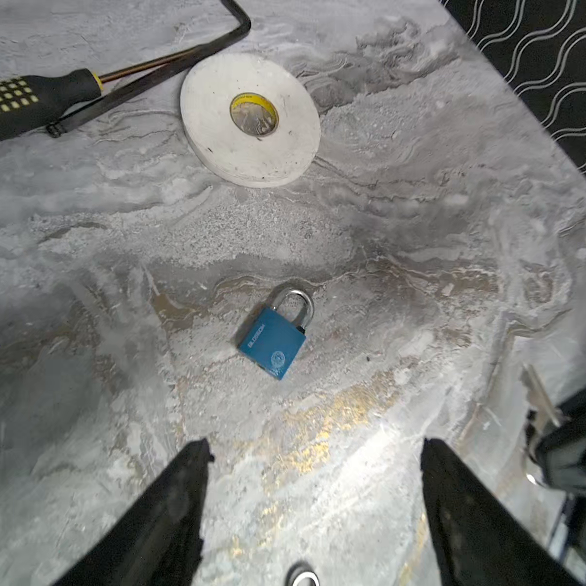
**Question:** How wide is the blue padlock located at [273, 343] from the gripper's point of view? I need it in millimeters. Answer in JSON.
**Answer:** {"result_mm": 36}

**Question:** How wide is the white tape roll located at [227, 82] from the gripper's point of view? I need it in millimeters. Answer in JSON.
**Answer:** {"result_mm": 116}

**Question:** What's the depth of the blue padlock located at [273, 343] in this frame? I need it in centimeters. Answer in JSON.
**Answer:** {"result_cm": 22.9}

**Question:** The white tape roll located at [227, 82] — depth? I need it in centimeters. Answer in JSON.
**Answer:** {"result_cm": 28.1}

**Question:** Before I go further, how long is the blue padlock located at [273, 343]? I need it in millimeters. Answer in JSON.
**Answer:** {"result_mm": 64}

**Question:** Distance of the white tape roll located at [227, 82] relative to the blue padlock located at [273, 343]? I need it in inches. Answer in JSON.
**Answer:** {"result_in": 8.3}

